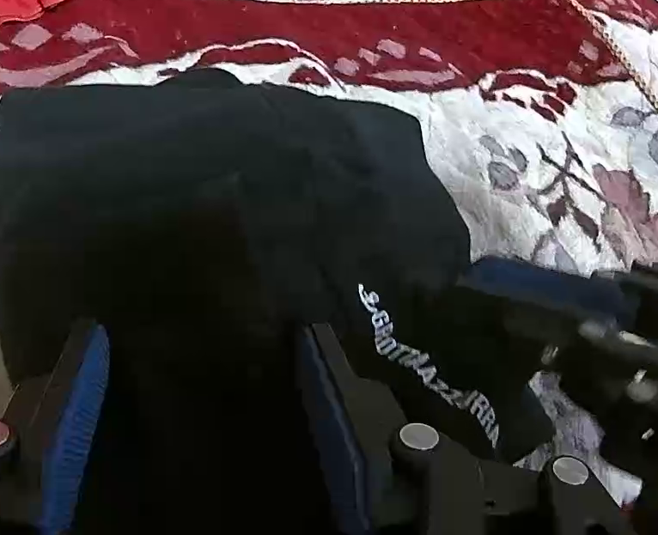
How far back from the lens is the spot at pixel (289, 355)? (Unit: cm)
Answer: 13.5 cm
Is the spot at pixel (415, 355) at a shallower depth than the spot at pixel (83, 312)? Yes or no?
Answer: no
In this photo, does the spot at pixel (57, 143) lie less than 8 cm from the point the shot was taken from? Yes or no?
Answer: no
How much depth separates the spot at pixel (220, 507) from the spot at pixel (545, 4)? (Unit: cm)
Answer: 35.7 cm
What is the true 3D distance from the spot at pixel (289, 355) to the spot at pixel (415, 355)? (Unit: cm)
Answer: 4.3 cm
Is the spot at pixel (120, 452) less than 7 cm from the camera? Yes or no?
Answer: no
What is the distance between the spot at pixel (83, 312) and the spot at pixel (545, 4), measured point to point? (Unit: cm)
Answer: 53.7 cm
